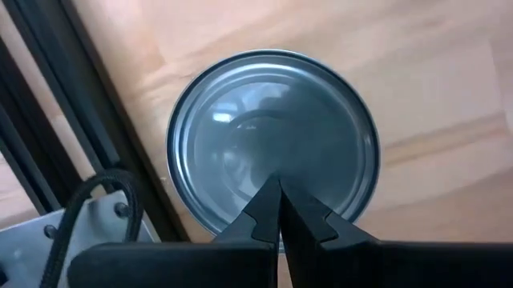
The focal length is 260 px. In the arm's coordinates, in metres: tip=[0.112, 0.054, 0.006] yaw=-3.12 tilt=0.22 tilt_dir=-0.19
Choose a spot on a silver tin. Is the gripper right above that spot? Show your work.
Silver tin: pixel (272, 120)
Where the gripper would land: (287, 173)
Gap right in the picture ≈ -0.006 m
Gap up in the picture ≈ 0.028 m
Picture right, in the arm's axes = (cos(yaw), sin(yaw)) = (cos(-3.12), sin(-3.12)) = (-1.000, -0.022)
Picture up, in the arm's axes = (-sin(yaw), cos(yaw)) = (0.022, -1.000)
Move = gap right × picture right + gap up × picture up = -0.006 × (-1.000, -0.022) + 0.028 × (0.022, -1.000) = (0.007, -0.028) m
Target = tip + move = (0.112, 0.054) + (0.007, -0.028) = (0.119, 0.026) m
Distance to move = √(0.007² + (-0.028)²) = 0.029 m
Lined up (within 0.02 m)? 0.029 ≥ 0.02, so no
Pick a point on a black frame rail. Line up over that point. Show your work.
Black frame rail: pixel (74, 92)
Where the gripper would land: (287, 173)
Gap right in the picture ≈ -0.105 m
Gap up in the picture ≈ 0.038 m
Picture right, in the arm's axes = (cos(yaw), sin(yaw)) = (cos(-3.12), sin(-3.12)) = (-1.000, -0.022)
Picture up, in the arm's axes = (-sin(yaw), cos(yaw)) = (0.022, -1.000)
Move = gap right × picture right + gap up × picture up = -0.105 × (-1.000, -0.022) + 0.038 × (0.022, -1.000) = (0.106, -0.036) m
Target = tip + move = (0.112, 0.054) + (0.106, -0.036) = (0.218, 0.018) m
Distance to move = √(0.106² + (-0.036)²) = 0.112 m
Already lined up (within 0.02 m)? 0.112 ≥ 0.02, so no
